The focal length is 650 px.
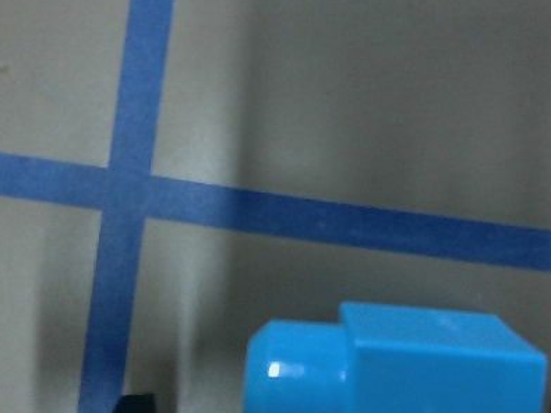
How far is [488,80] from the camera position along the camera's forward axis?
0.494 ft

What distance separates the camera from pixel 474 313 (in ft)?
0.503

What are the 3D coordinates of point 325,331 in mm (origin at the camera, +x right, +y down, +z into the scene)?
(11, 26, 138)

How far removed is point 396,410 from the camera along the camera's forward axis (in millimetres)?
126

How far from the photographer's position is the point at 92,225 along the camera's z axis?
0.508ft

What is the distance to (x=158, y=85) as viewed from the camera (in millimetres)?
152

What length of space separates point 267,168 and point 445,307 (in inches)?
2.15

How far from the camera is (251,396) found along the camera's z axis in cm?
13.4

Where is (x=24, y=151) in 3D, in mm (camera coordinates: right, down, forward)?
(-58, -13, 153)

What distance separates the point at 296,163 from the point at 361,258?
28 mm

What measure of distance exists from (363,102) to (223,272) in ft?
0.171

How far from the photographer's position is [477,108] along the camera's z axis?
151 mm

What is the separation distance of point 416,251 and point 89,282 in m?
0.078

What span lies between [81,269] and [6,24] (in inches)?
2.34

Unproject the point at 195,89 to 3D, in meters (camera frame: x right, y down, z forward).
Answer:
(-0.019, -0.027, 0.152)

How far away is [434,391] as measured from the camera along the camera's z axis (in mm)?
125

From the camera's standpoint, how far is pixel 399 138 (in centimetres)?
15.2

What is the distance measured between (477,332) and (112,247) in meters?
0.085
